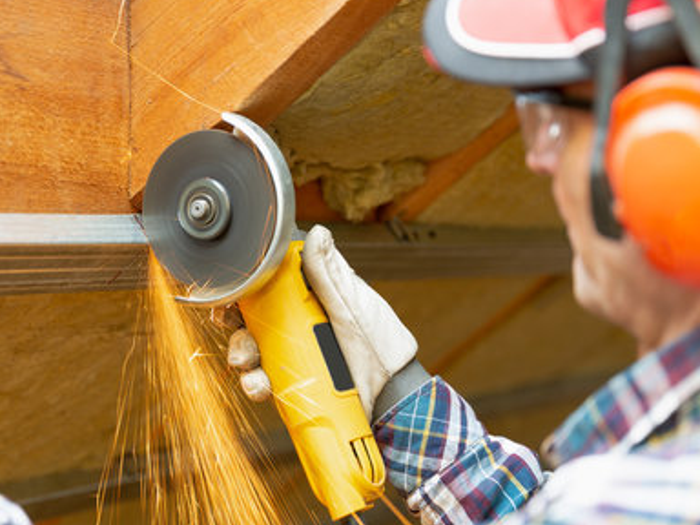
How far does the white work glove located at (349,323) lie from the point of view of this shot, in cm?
107.8 cm
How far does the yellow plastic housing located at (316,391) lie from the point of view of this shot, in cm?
104.4 cm
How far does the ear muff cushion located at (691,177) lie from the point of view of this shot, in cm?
76.2 cm
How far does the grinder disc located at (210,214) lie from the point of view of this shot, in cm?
103.6 cm
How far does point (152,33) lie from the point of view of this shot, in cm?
107.9 cm
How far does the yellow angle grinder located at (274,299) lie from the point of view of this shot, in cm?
105.7 cm
